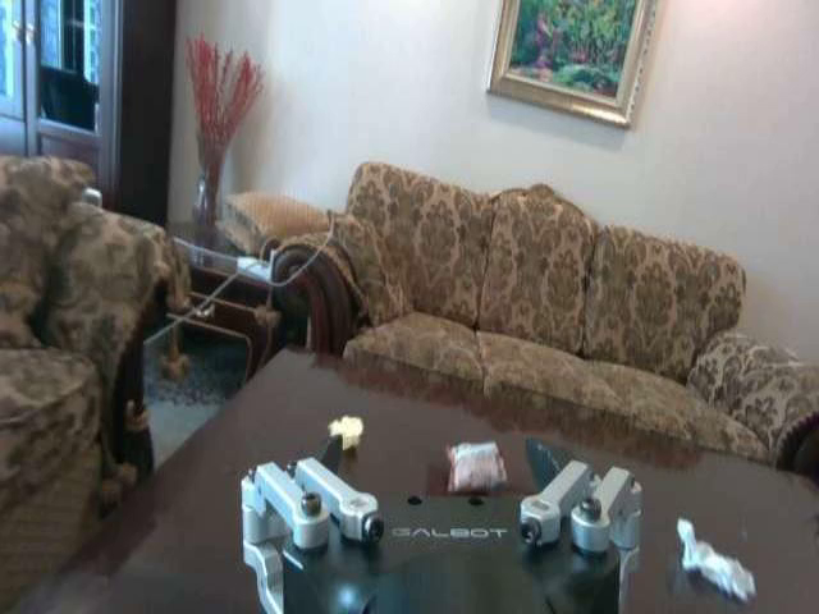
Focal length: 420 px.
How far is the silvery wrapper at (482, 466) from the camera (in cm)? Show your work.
Real size: about 9.8 cm
Opposite edges: (450, 468), (505, 466)
Size in the image = sqrt((505 - 450)^2 + (468 - 466)^2) = 55 px
Distance = focal length * real size / size in the image = 420 * 9.8 / 55 = 74.8 cm
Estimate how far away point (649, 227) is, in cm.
234.5
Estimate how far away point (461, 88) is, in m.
2.329
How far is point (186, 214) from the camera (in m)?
2.482
